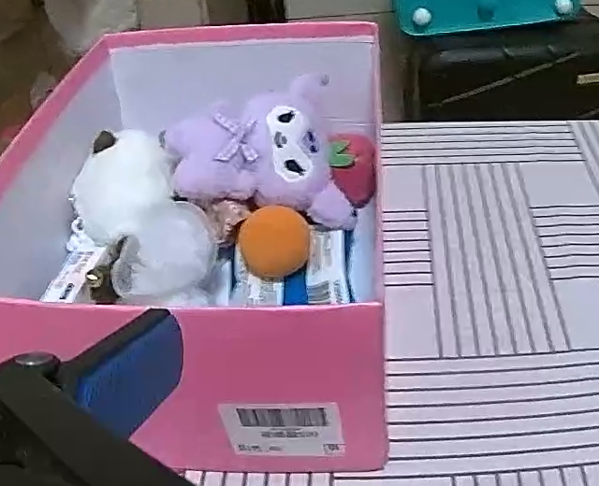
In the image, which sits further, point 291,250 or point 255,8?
point 255,8

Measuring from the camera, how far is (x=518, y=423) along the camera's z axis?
12.91 inches

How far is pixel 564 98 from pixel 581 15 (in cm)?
15.7

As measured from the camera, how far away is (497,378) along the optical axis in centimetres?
35.3

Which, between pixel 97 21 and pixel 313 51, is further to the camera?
pixel 97 21

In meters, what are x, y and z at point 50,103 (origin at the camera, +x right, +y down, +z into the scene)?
(-0.158, -0.083, 0.414)

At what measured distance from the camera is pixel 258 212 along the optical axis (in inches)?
15.50

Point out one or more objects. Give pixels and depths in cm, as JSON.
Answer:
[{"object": "pink rectangular cardboard box", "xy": [287, 372], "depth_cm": 27.1}, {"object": "purple long-eared plush", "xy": [264, 147], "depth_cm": 41.0}, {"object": "fluffy white plush", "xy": [138, 194], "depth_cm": 41.7}]

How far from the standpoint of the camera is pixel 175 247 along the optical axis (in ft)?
1.226

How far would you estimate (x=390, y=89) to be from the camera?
1.271m

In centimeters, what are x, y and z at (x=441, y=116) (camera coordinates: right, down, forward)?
(22.0, -19.7, 106.0)

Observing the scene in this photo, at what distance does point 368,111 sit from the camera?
505 millimetres

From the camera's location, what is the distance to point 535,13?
101.0 centimetres

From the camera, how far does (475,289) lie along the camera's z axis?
16.09 inches

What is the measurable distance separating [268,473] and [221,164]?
0.578 feet

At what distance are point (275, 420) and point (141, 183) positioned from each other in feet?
0.622

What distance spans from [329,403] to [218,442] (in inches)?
2.37

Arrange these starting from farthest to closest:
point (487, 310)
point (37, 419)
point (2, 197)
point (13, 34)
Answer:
point (13, 34) > point (487, 310) > point (2, 197) > point (37, 419)
